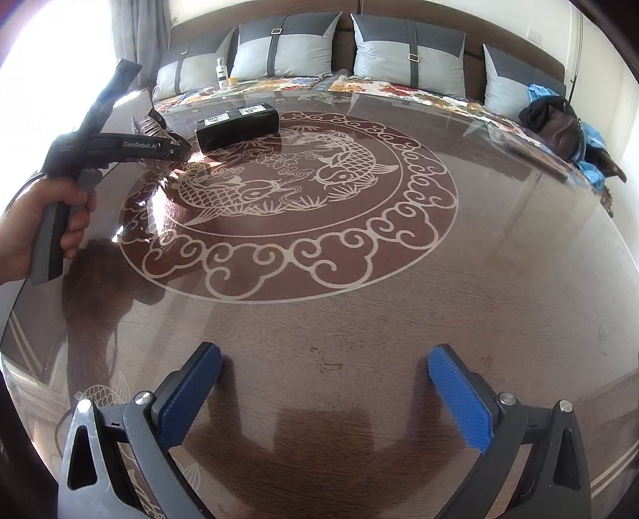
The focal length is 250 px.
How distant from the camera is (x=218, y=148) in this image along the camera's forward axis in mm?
253

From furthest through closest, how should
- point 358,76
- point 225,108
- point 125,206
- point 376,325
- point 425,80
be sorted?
point 358,76 > point 425,80 > point 225,108 > point 125,206 > point 376,325

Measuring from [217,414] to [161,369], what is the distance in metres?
0.043

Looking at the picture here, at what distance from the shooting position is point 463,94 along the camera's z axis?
0.818 m

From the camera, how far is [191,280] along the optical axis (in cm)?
14.1

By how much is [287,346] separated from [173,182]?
0.217m

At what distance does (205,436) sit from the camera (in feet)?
0.291

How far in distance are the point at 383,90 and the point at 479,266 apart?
3.001ft

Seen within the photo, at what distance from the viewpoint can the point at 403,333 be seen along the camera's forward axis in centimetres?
12.2

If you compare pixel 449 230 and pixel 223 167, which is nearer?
pixel 449 230

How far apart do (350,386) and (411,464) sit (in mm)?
50

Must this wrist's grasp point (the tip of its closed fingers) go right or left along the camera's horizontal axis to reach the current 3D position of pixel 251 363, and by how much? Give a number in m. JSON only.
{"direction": "left", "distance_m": 0.037}

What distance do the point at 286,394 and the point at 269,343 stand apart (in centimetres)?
2.7

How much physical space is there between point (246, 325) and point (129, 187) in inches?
10.16

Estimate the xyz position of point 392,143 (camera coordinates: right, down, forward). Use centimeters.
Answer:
(8.2, -15.6, 25.7)

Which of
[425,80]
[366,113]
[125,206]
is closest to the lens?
[125,206]

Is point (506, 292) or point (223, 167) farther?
point (223, 167)

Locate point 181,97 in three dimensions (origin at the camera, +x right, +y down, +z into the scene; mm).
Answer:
(-765, -952, 900)

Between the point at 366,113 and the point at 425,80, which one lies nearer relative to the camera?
the point at 366,113

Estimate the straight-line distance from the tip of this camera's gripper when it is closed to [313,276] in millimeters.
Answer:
38

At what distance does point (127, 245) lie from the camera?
0.161m

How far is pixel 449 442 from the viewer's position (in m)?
0.086

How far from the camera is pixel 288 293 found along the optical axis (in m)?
0.136

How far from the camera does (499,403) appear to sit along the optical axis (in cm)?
5.9

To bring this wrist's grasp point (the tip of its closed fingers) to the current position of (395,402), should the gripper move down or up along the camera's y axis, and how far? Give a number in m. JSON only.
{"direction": "down", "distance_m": 0.024}

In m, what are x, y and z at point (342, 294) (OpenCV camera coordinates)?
(0.010, 0.011, 0.136)

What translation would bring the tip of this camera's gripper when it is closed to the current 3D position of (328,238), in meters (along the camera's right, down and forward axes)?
(0.002, -0.060, 0.032)
